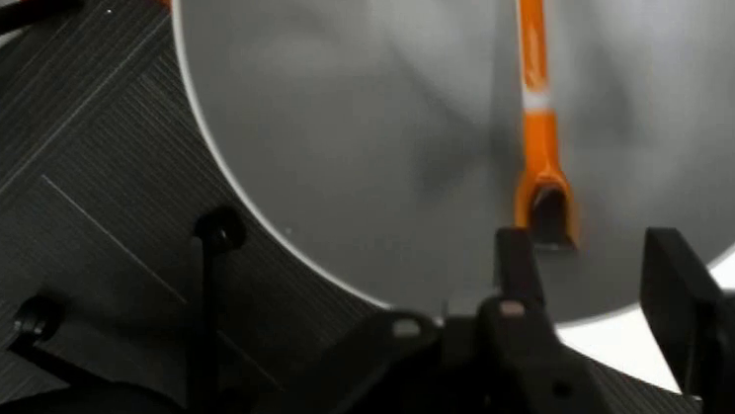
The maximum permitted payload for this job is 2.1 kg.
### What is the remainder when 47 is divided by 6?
The remainder is 5.

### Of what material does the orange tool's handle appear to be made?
Apparently plastic

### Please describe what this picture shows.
The picture shows a black gripper near an orange tool with a dark tip on a round grey surface, with dark flooring and black caster wheels visible to the left.

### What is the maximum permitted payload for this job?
2.1 kg

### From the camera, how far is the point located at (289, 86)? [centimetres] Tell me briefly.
Roughly 21.9 cm.

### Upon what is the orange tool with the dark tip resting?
The orange tool is resting on a round grey surface that resembles a tabletop.

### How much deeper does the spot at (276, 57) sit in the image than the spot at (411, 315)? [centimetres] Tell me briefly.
Looks like 9.1 cm.

